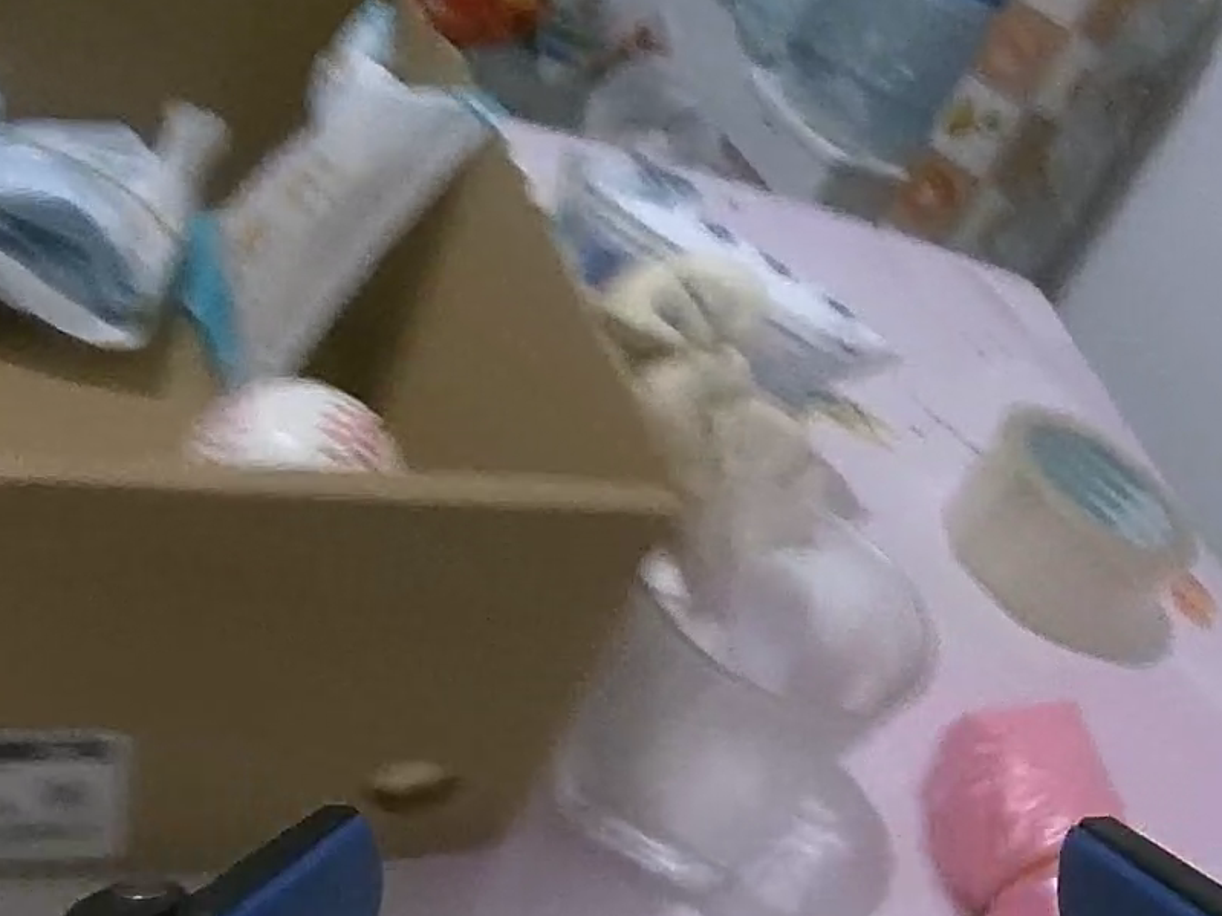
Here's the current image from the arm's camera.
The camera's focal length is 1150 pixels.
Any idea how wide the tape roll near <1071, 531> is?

0.099m

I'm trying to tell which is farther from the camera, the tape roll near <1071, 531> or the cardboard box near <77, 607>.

the tape roll

